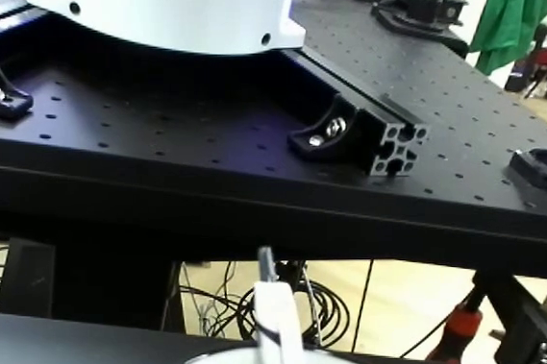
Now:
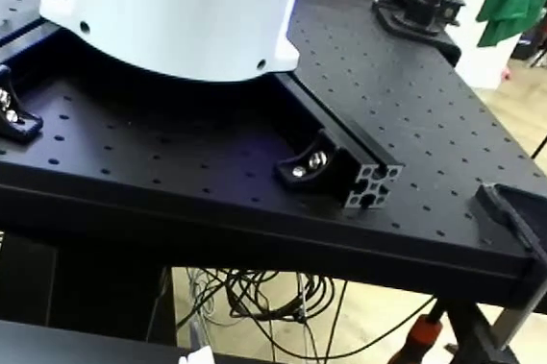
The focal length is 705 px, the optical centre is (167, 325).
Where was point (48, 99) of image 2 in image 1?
[38, 84]
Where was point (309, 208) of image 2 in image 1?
[330, 177]
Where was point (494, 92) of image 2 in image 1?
hidden
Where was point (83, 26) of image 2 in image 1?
[73, 7]
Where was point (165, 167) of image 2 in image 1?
[169, 141]
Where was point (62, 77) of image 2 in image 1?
[53, 65]
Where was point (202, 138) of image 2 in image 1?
[207, 116]
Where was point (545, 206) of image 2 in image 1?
out of view
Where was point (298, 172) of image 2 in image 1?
[315, 141]
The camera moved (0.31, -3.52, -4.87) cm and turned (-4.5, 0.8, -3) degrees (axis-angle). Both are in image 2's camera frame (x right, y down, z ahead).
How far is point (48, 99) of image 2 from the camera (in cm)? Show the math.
In image 1: (38, 84)
Lens distortion: small
With the camera's turn undone = (38, 84) rotated by (4.5, -0.8, 3) degrees = (38, 13)
Shift in y = 13 - 99 = -86 px
Pixels from centre = 13 - 325 = -312 px
Depth = (focal length × move down - pixels from centre × move ahead) / shift = (705 × (-3.52) - (-312) × (-4.87)) / (-86) = (-2481.6 - 1519.44) / (-86) = -4001.04 / (-86) = 46.5 cm
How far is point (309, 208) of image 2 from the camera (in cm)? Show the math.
In image 1: (330, 177)
Lens distortion: small
With the camera's turn undone = (330, 177) rotated by (4.5, -0.8, 3) degrees = (332, 127)
Shift in y = 127 - 208 = -81 px
Pixels from centre = 127 - 325 = -198 px
Depth = (focal length × move down - pixels from centre × move ahead) / shift = (705 × (-3.52) - (-198) × (-4.87)) / (-81) = (-2481.6 - 964.26) / (-81) = -3445.86 / (-81) = 42.5 cm
